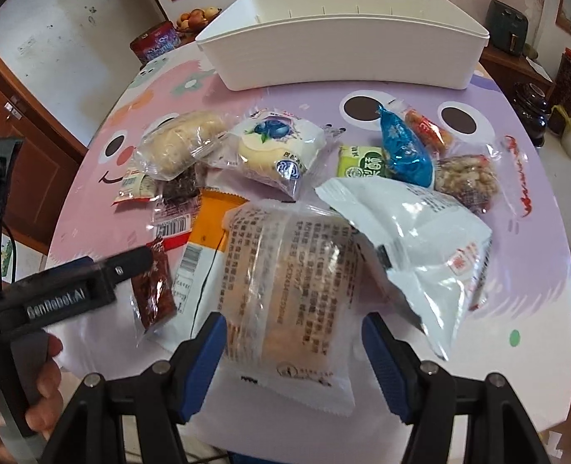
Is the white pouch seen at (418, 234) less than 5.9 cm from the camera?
no
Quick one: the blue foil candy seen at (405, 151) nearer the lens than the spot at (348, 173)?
yes
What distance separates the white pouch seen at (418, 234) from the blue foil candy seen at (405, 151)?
8.3 cm
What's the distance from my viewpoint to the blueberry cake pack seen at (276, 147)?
17.5 cm
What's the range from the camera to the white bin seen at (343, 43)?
19.6 cm
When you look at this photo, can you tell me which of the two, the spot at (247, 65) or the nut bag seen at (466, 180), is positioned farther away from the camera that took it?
the spot at (247, 65)
